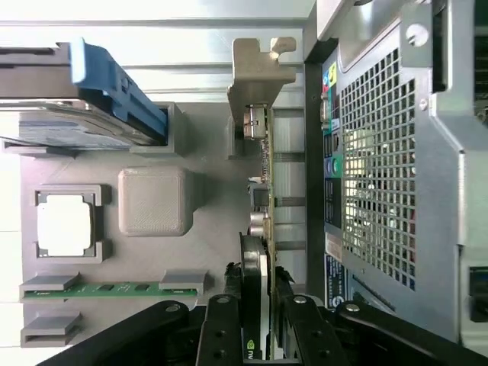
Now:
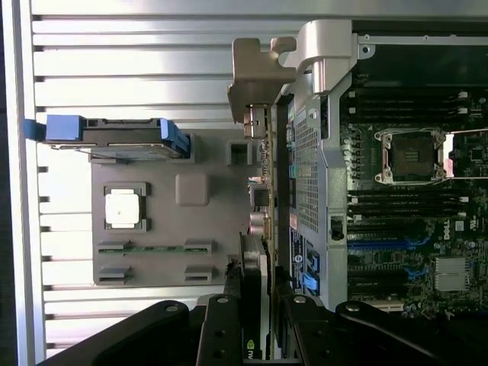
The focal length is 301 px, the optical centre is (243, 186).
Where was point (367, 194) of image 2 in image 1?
hidden
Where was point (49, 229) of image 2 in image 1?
out of view
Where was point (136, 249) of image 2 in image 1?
[86, 290]
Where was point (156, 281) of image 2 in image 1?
hidden
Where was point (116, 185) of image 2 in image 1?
[55, 189]
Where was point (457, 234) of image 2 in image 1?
out of view
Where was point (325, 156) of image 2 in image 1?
[449, 128]
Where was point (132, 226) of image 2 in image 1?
[80, 253]
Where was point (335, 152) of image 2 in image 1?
[467, 121]
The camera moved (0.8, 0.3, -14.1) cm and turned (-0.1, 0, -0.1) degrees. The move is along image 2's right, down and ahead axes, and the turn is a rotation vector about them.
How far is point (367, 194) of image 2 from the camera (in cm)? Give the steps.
In image 1: hidden, so can't triangulate
Depth: about 39.6 cm
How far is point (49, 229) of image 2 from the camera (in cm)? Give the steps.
In image 1: out of view, so can't triangulate
Depth: about 40.6 cm
